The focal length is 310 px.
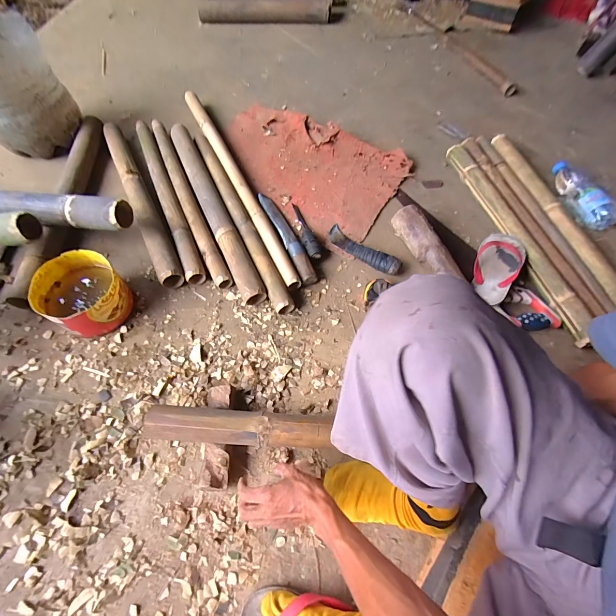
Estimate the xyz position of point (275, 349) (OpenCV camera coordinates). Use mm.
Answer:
(-68, 85, 638)

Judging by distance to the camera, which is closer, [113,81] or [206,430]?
[206,430]

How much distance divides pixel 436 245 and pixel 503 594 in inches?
22.68

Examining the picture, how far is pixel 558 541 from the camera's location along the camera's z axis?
0.260m

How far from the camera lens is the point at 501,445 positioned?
22.7 cm

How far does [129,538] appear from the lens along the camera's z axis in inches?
18.69

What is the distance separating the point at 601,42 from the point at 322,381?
1359 millimetres

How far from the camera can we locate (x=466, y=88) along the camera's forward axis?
1095 mm

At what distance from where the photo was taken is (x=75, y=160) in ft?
2.606

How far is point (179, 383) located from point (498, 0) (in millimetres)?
1706

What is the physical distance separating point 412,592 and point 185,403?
0.443 metres

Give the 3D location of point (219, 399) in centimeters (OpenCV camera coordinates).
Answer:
(-15.6, 16.3, 54.8)

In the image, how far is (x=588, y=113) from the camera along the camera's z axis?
39.08 inches

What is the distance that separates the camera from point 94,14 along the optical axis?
1.348 meters

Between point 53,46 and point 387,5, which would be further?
point 387,5

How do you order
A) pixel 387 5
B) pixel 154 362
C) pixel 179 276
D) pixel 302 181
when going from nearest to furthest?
pixel 154 362, pixel 179 276, pixel 302 181, pixel 387 5

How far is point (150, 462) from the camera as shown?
0.527 meters

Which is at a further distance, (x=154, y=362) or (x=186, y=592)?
(x=154, y=362)

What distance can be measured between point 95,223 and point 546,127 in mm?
1292

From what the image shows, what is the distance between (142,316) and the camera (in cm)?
66.1

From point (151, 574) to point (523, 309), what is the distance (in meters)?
0.834

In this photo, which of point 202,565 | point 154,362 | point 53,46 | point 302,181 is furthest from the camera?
point 53,46

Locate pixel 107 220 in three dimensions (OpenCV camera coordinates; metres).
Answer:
(-0.409, -0.179, 0.633)
